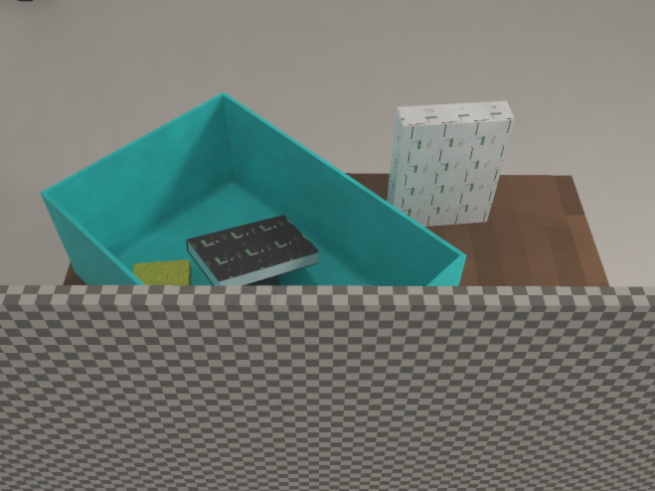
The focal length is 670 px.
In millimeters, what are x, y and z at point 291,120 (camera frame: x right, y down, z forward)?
(-139, -486, 2624)

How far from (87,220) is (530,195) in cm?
91.8

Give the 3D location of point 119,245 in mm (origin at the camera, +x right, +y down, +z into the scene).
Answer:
(-414, 1, 1359)

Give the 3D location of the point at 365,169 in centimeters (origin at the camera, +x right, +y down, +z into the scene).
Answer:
(13.8, -27.7, 244.8)

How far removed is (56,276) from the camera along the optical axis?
6.942ft

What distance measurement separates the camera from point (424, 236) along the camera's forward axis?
1112mm

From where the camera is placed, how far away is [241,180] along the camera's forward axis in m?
1.49

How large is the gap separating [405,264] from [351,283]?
0.14 meters

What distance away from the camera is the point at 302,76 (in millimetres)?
2815

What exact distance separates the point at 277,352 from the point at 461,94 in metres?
2.33

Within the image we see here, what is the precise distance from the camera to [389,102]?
2.71m

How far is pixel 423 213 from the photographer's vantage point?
1.38m

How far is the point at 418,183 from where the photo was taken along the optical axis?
1308 mm

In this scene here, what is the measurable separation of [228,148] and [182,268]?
0.971ft

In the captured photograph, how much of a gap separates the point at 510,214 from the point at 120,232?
2.648 ft

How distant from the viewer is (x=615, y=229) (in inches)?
89.32

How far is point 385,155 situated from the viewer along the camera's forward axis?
8.198 feet

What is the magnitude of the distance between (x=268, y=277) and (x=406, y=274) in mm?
248
